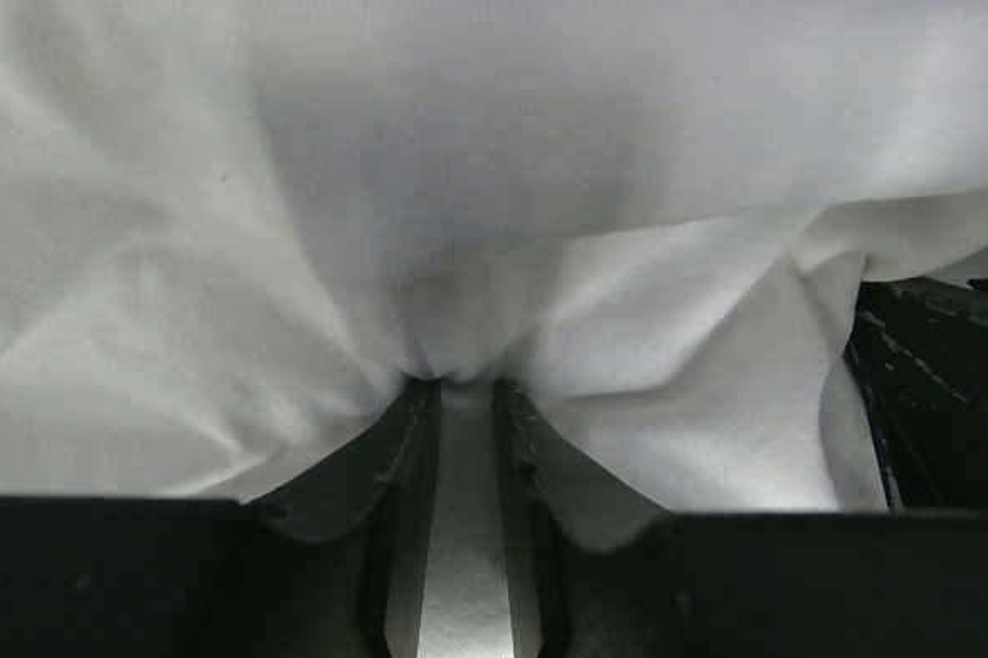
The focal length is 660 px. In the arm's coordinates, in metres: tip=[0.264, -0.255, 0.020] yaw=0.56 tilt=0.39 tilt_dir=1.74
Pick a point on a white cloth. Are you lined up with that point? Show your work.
White cloth: at (271, 160)
Going straight down, the gripper lands at: (462, 395)
Error right in the image ≈ -0.035 m
Error up in the image ≈ 0.056 m
Image right, in the arm's axes = (cos(yaw), sin(yaw)) = (cos(0.56), sin(0.56)) = (0.847, 0.531)
Image up, in the arm's axes = (-sin(yaw), cos(yaw)) = (-0.531, 0.847)
Move = error right · image right + error up · image up = -0.035 · (0.847, 0.531) + 0.056 · (-0.531, 0.847) = (-0.059, 0.029) m
Goal = tip + move = (0.264, -0.255) + (-0.059, 0.029) = (0.205, -0.226) m
Distance to move = √((-0.059)² + 0.029²) = 0.066 m
Lined up (within 0.02 m)? 0.066 ≥ 0.02, so no
